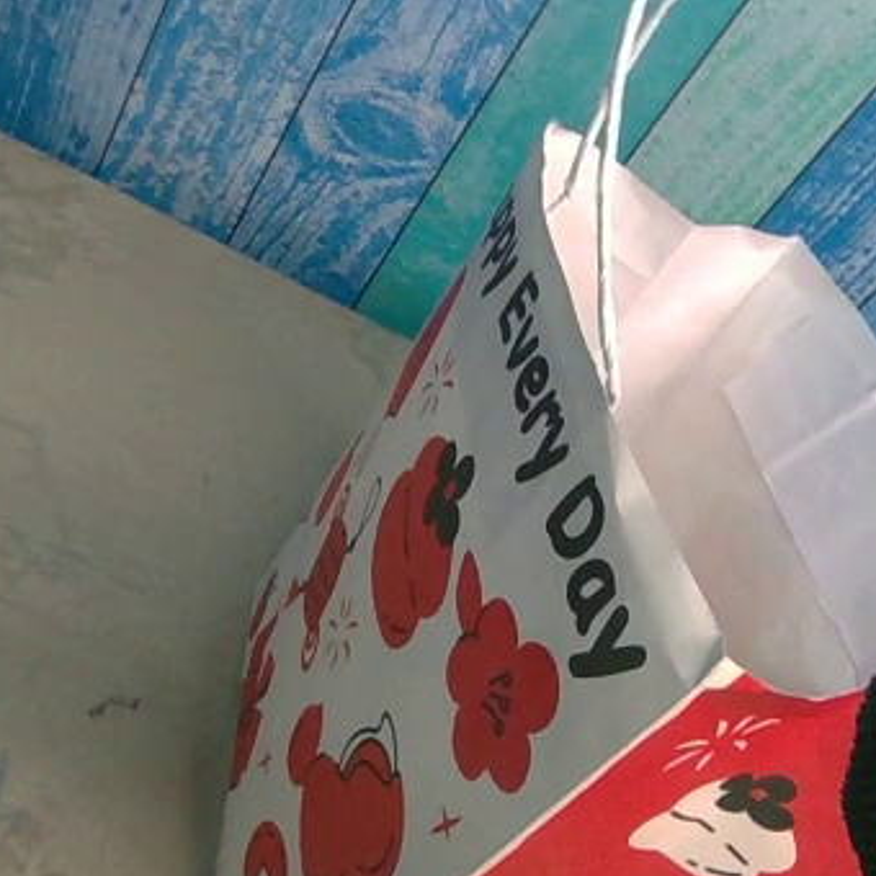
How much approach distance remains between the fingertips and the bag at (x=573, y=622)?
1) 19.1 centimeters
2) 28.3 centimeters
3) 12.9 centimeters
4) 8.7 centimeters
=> 4) 8.7 centimeters
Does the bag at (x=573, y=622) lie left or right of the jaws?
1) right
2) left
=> 1) right
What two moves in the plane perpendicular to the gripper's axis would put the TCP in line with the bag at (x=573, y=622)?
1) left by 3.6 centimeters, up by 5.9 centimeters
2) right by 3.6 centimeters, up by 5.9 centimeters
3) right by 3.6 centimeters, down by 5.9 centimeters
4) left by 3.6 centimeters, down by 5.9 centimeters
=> 3) right by 3.6 centimeters, down by 5.9 centimeters
